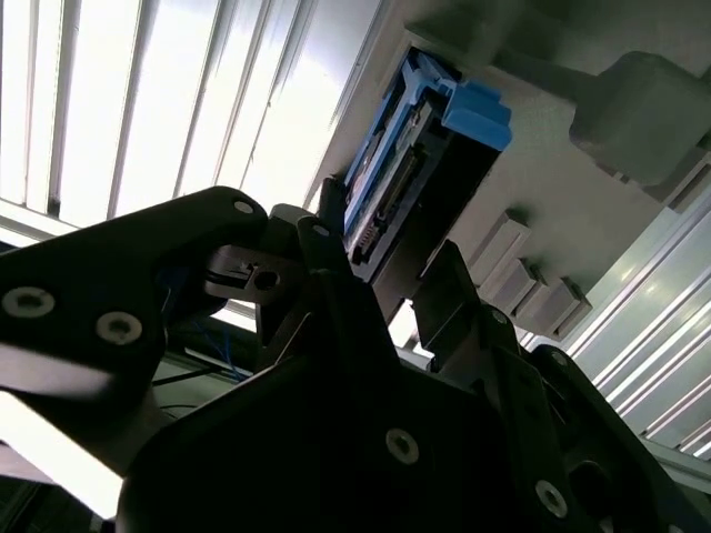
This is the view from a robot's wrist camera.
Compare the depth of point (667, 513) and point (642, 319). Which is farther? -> point (642, 319)
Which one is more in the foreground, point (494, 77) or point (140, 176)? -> point (494, 77)
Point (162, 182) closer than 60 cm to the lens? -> yes
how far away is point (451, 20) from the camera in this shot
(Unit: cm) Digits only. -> 23.0
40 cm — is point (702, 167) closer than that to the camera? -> yes
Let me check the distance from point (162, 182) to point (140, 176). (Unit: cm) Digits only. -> 1.5
